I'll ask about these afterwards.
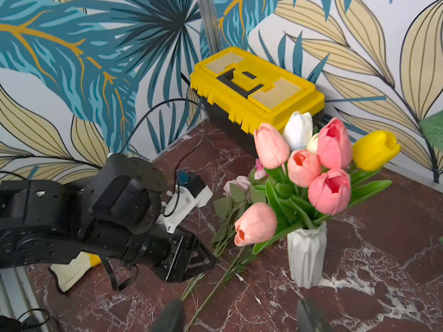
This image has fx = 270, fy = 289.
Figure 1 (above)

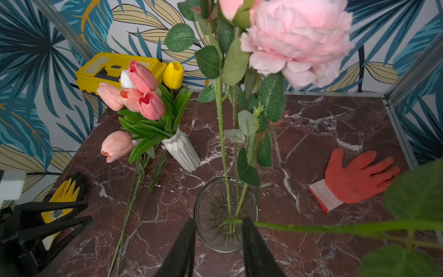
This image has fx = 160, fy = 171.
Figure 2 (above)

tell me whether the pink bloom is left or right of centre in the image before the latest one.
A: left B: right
B
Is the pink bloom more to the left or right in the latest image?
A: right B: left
A
